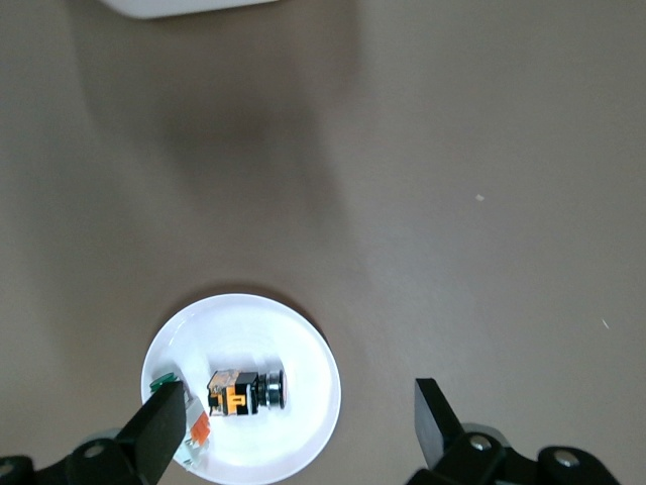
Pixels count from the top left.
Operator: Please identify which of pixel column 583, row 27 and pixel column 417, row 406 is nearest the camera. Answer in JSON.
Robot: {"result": "pixel column 417, row 406"}
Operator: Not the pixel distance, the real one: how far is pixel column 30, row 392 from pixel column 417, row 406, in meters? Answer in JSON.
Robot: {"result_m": 0.409}
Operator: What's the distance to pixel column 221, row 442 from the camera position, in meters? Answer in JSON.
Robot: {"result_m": 0.377}
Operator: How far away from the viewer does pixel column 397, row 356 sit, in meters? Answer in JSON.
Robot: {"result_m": 0.366}
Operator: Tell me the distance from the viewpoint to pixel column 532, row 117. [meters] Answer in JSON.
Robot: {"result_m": 0.344}
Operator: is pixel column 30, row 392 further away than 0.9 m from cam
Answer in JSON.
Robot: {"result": false}
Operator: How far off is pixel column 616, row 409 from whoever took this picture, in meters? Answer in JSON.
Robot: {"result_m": 0.363}
